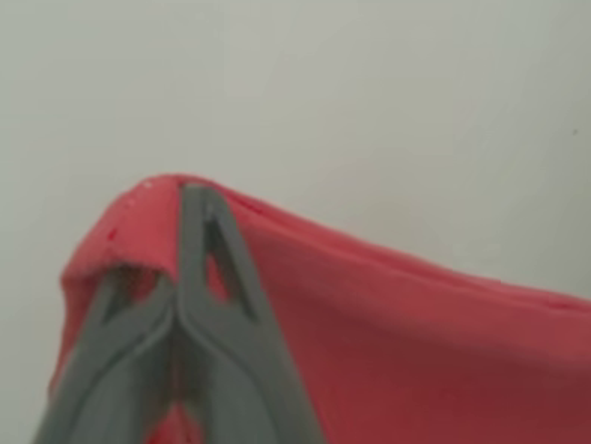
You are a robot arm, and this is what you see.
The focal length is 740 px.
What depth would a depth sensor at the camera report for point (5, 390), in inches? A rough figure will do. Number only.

17

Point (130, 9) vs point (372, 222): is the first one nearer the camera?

yes

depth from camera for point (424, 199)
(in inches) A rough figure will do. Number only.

25

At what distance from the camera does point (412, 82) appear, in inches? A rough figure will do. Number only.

23

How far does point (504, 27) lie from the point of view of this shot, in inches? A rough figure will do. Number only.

25

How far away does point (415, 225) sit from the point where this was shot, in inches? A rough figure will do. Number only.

25

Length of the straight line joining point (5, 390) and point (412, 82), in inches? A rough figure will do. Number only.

15

